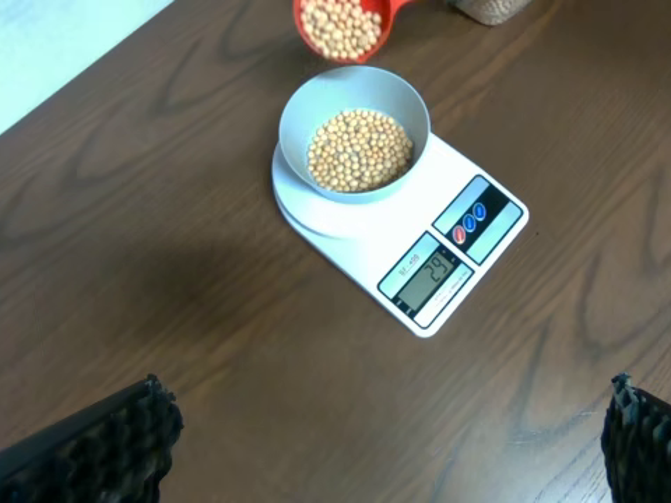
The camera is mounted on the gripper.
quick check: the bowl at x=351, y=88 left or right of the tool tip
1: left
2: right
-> 1
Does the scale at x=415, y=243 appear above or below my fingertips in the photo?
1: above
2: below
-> 1
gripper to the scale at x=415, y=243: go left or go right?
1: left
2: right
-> 2
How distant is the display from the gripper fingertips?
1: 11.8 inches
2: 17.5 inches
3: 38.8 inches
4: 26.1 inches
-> 1
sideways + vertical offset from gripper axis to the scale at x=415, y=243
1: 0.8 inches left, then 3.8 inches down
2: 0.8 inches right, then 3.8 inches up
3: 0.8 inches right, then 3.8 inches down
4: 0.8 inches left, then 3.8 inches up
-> 3
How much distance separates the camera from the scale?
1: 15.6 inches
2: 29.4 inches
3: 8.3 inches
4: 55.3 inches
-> 1
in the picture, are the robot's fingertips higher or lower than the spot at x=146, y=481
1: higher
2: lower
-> 1
